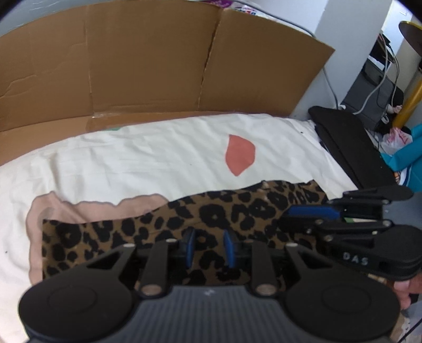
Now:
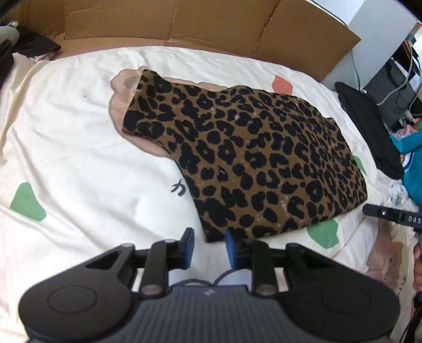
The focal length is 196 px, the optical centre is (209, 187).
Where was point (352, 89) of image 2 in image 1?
[329, 111]
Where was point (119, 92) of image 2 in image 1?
[34, 241]
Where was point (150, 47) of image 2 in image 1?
[66, 143]
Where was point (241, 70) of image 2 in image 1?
[181, 147]
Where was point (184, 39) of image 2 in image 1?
[111, 109]
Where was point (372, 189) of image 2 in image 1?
hidden
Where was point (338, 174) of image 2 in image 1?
hidden
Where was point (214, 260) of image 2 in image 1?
out of view
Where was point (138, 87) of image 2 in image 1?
[42, 254]
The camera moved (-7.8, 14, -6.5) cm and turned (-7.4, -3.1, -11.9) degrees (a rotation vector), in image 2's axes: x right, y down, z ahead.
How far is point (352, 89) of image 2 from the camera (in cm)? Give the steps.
In image 1: (329, 111)
Lens distortion: too large to triangulate
Estimated depth ~ 45.7 cm
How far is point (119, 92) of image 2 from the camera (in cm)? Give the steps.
In image 1: (34, 241)
Lens distortion: too large to triangulate
Estimated depth ~ 23.8 cm
